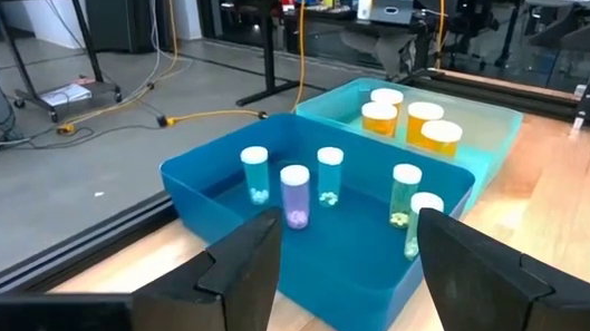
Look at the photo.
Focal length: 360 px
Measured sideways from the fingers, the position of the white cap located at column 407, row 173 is 8 cm right.
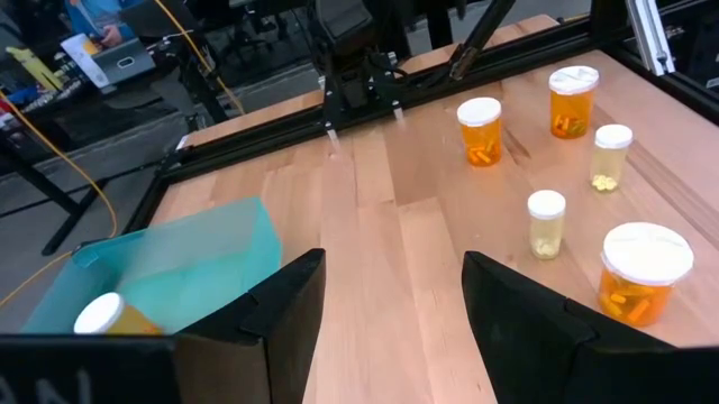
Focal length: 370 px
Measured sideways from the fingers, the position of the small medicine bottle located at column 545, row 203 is 13 cm right.
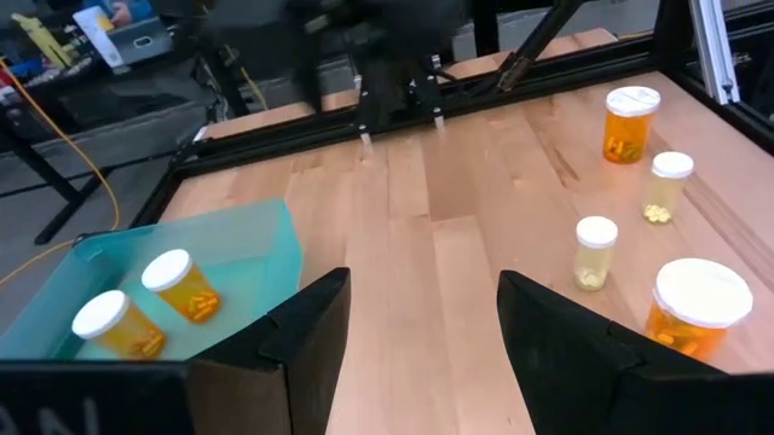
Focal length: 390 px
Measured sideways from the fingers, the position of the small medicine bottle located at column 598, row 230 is 14 cm right.
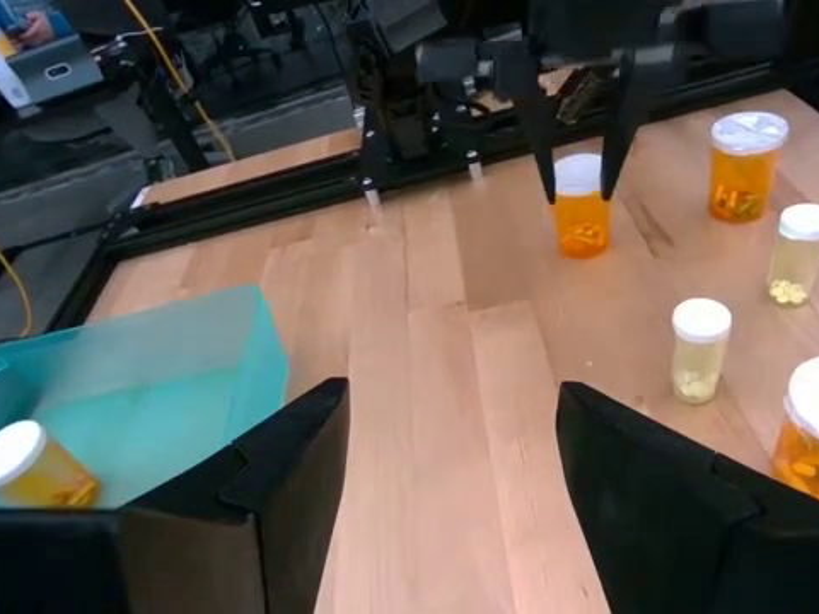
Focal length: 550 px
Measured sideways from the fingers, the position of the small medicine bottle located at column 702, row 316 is 14 cm right.
